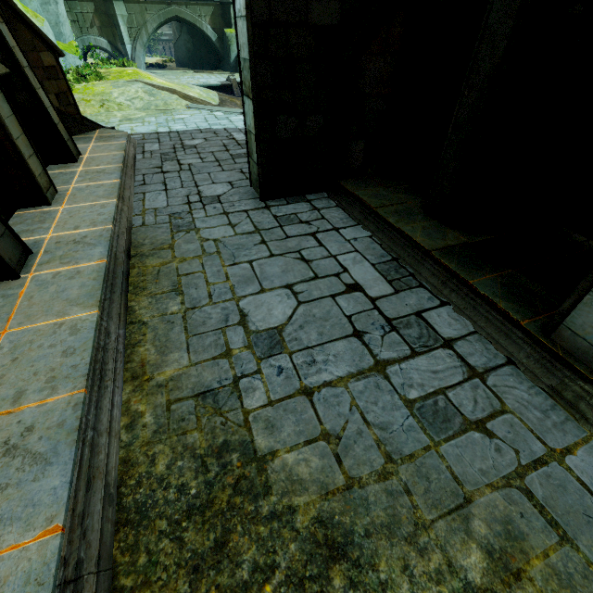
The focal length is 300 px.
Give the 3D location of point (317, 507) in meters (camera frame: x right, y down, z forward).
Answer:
(0.17, 1.68, 2.36)

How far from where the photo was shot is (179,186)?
23.5 feet

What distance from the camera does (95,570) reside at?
2.01m

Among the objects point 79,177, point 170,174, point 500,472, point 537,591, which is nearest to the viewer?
point 537,591

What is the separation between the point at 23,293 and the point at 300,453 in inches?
157

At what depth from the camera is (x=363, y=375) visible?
3262mm

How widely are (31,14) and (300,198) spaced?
64.6 ft

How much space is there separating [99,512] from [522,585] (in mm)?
3060

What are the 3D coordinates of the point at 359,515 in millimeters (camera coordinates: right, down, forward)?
(496, 1713, 2318)

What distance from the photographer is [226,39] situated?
2667 centimetres

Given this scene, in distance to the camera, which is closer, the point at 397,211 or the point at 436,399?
the point at 436,399

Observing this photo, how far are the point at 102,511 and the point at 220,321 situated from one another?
6.99ft

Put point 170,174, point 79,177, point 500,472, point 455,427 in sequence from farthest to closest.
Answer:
point 170,174 → point 79,177 → point 455,427 → point 500,472

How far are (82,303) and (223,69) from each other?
3314cm

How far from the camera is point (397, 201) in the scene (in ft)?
19.3

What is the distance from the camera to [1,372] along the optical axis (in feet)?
9.54

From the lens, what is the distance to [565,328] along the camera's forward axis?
10.4ft

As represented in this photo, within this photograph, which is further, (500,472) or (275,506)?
(500,472)

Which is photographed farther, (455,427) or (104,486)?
(455,427)

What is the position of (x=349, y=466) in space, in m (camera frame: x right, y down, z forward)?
(0.46, 1.48, 2.58)

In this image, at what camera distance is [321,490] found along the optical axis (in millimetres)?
2445

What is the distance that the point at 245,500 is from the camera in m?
2.38

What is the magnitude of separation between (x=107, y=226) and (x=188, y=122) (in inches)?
368
